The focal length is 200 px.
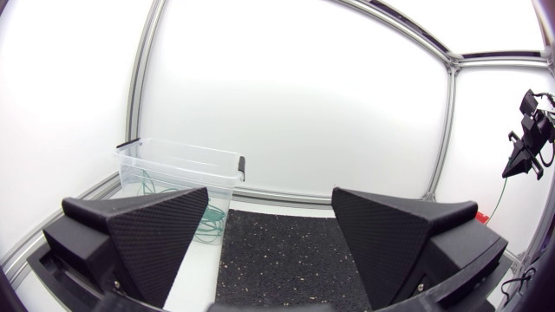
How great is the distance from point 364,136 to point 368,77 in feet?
0.72

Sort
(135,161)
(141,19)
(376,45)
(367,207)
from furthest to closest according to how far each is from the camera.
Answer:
(376,45), (141,19), (135,161), (367,207)

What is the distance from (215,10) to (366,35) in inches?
21.65

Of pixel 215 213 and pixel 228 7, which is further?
pixel 228 7

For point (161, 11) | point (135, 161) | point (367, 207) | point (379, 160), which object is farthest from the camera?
point (379, 160)

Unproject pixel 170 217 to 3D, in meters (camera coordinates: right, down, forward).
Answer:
(-0.039, 0.030, 0.066)

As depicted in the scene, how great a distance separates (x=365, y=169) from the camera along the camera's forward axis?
2.293 feet

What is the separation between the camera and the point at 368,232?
0.220ft

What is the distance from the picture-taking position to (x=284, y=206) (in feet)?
2.07

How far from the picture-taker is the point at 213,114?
60.7 centimetres

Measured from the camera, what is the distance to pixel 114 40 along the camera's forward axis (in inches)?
14.03

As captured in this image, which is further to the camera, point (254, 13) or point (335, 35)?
point (335, 35)

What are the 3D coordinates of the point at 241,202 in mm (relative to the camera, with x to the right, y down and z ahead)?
(-89, 197, 606)

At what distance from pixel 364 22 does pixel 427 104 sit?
471mm

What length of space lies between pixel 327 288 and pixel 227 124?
1.735ft

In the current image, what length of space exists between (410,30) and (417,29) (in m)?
0.05

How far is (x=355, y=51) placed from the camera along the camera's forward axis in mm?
607

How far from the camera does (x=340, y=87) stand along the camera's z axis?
62.9cm

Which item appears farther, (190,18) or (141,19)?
(190,18)

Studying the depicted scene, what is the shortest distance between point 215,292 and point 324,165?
1.782 feet

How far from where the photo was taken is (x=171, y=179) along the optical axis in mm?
327

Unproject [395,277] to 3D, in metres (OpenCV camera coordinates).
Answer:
(0.044, 0.048, 0.046)

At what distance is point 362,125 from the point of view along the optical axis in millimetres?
663
